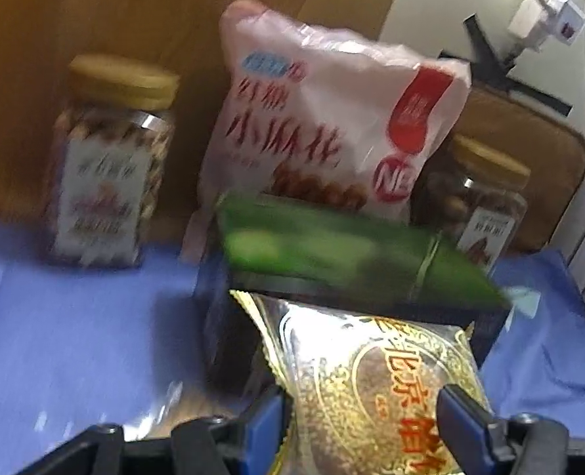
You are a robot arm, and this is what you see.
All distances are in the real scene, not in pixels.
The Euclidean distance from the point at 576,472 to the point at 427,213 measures 16.3 inches.
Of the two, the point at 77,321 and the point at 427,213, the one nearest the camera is the point at 77,321.
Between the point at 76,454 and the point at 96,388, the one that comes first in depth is the point at 76,454.
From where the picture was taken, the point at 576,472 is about 3.0 inches away.
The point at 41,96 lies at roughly 14.7 inches from the camera.
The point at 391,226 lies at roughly 15.7 inches from the camera.
